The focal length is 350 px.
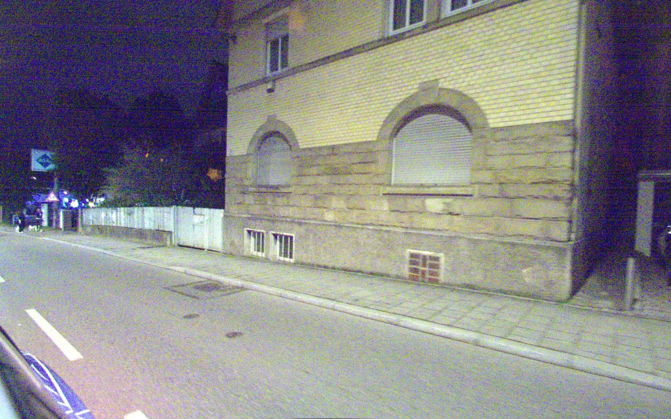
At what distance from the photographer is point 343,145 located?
788 centimetres

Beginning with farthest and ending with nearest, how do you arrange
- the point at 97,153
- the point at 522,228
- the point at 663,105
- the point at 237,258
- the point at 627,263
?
the point at 97,153
the point at 663,105
the point at 237,258
the point at 627,263
the point at 522,228

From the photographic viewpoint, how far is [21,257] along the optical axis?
11.6 meters

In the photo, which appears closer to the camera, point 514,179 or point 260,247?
point 514,179

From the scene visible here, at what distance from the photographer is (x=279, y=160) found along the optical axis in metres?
9.73

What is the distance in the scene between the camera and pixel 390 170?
23.8 ft

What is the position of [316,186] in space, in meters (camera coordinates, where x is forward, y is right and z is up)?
(8.48, -0.33, 0.52)

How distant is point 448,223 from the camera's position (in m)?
6.29

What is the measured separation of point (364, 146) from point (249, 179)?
4.15m

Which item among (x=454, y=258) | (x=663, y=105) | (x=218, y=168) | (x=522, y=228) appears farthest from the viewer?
(x=218, y=168)

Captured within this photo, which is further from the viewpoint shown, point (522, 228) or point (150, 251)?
point (150, 251)

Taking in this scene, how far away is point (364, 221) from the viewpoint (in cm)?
748

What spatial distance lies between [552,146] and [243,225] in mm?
7967

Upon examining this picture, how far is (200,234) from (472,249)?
9.43 metres

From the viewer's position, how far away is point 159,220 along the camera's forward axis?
561 inches

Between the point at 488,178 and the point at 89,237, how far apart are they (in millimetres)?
20233

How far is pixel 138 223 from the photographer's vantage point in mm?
15751

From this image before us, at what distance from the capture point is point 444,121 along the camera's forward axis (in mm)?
6659

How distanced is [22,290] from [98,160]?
24.9 metres

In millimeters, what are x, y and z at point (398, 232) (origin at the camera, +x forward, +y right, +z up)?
(6899, 1348, -467)

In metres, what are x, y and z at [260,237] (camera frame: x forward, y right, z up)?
(10.48, -2.09, -0.84)

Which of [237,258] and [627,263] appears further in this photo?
[237,258]

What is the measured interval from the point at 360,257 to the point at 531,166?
3614mm
